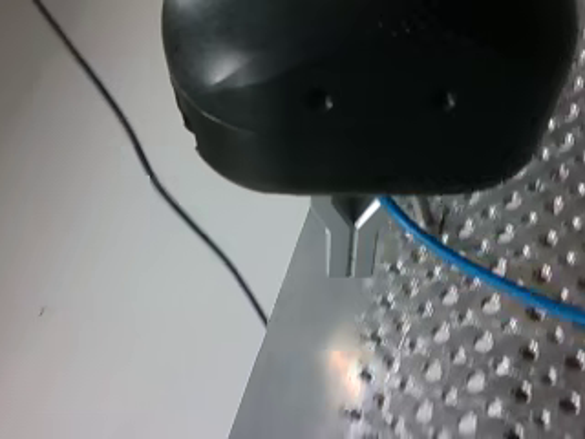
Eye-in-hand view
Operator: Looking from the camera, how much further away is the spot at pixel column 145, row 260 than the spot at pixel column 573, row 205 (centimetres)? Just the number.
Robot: 75.5
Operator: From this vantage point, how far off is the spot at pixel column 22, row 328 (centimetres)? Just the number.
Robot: 106.7
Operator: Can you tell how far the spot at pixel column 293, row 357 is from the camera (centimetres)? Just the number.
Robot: 29.1
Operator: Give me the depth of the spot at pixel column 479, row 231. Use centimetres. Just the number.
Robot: 28.8
